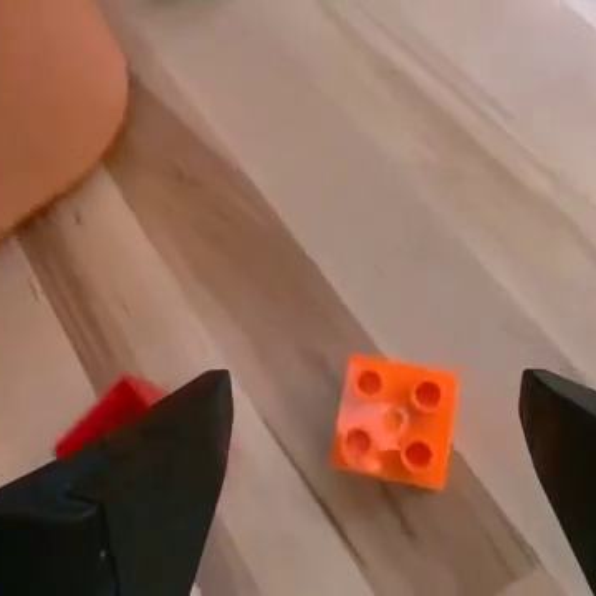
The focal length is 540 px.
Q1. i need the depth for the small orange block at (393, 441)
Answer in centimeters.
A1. 14.6 centimeters

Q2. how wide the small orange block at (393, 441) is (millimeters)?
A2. 30 millimeters

